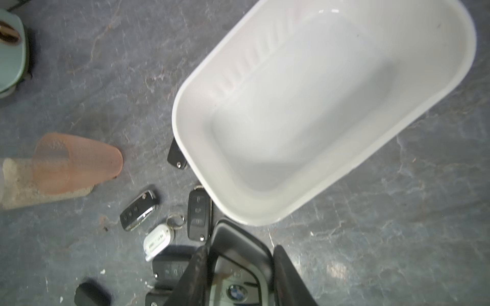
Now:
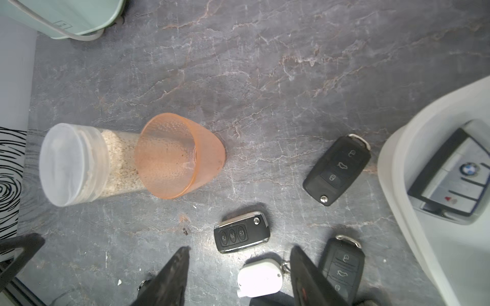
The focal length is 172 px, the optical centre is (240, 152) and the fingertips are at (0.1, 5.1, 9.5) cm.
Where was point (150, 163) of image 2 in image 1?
[46, 175]
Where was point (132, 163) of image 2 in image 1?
[29, 177]
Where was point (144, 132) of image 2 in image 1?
[36, 153]
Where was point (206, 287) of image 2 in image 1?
[128, 267]
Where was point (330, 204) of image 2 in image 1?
[184, 166]
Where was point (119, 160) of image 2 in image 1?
[15, 176]
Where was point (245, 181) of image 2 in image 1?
[139, 172]
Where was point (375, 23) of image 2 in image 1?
[189, 46]
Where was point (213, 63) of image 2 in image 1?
[103, 92]
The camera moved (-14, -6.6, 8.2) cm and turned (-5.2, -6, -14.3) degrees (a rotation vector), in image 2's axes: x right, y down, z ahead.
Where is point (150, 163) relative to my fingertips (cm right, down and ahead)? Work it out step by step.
Match in image 1: (46, 175)
Lens distortion: small
Without the rotation = (46, 175) rotated by (5.2, 6, 14.3) degrees = (84, 116)
Disparity in x = 84 − 150 = -66 px
Pixels from centre = 84 − 240 = -156 px
Depth = (focal length × move right − pixels from centre × move ahead) ÷ disparity = (172 × (-14) − (-156) × 8.2) ÷ (-66) = (-2408 − (-1279.2)) ÷ (-66) = -1128.8 ÷ (-66) = 17.1 cm
Right of the camera = (x − centre x) × depth ÷ focal length = (150 − 240) × 17.1 ÷ 172 = -8.9 cm
Down from the camera = (y − centre y) × depth ÷ focal length = (163 − 152) × 17.1 ÷ 172 = 1.1 cm
From the fingertips = (right, down, depth) − fingertips = (-8.9, 1.1, 17.1) − (0.1, 5.1, 9.5) = (-9.0, -4.0, 7.6) cm
Would the fingertips close on that exact spot? no
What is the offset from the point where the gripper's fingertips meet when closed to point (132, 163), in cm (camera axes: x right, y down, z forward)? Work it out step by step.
Match in image 1: (29, 177)
Lens distortion: small
Without the rotation = (29, 177) rotated by (5.2, 6, 14.3) degrees = (70, 114)
Disparity in x = 70 − 132 = -62 px
Pixels from centre = 70 − 240 = -170 px
Depth = (focal length × move right − pixels from centre × move ahead) ÷ disparity = (172 × (-14) − (-170) × 8.2) ÷ (-62) = (-2408 − (-1394)) ÷ (-62) = -1014 ÷ (-62) = 16.4 cm
Right of the camera = (x − centre x) × depth ÷ focal length = (132 − 240) × 16.4 ÷ 172 = -10.3 cm
Down from the camera = (y − centre y) × depth ÷ focal length = (163 − 152) × 16.4 ÷ 172 = 1.0 cm
From the fingertips = (right, down, depth) − fingertips = (-10.3, 1.0, 16.4) − (0.1, 5.1, 9.5) = (-10.4, -4.1, 6.9) cm
Would the fingertips close on that exact spot? no
